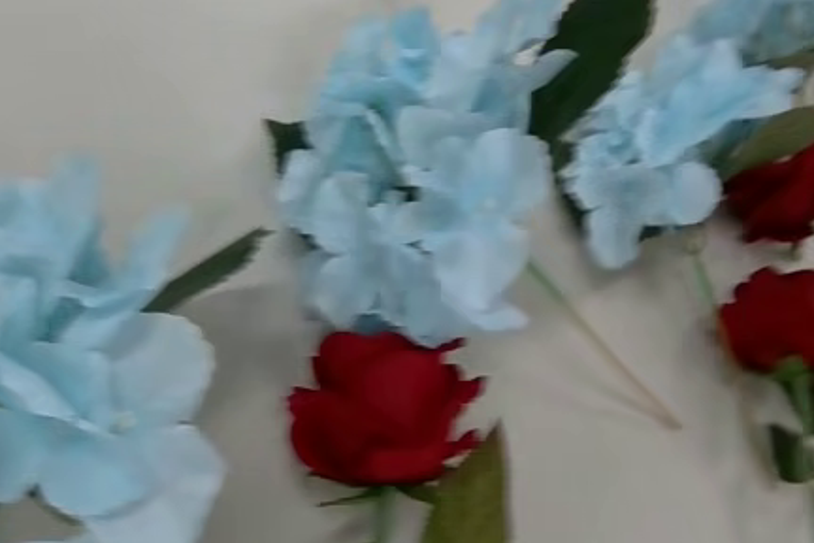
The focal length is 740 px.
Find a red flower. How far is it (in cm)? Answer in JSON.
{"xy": [383, 410], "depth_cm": 28.3}
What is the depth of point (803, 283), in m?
0.444
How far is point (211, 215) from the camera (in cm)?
33.5
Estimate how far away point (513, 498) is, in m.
0.377
